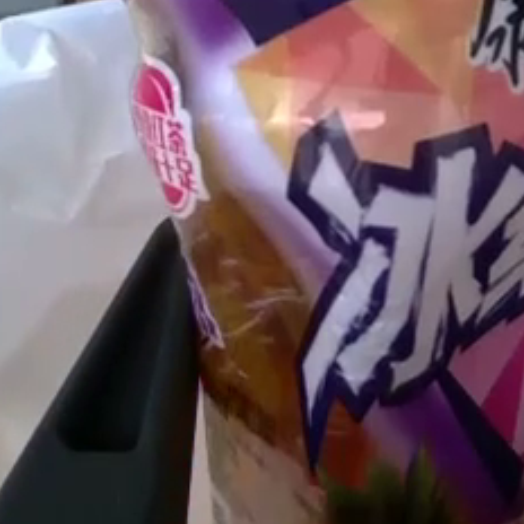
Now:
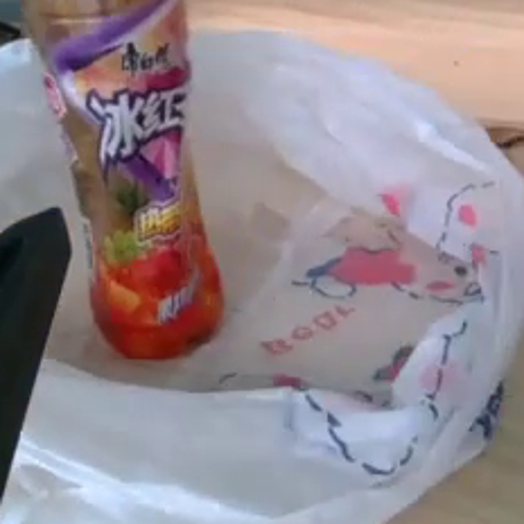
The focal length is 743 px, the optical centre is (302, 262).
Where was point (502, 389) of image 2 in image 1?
out of view
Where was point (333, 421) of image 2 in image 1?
out of view
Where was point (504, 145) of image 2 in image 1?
out of view
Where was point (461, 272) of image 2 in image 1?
out of view
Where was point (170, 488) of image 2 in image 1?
out of view
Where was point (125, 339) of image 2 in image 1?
out of view
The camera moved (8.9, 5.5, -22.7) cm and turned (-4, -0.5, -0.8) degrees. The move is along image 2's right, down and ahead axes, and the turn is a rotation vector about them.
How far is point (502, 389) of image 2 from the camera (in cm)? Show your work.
In image 1: out of view, so can't triangulate
Depth ≈ 31.3 cm
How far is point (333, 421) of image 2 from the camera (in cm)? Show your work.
In image 1: out of view, so can't triangulate
Depth ≈ 26.8 cm
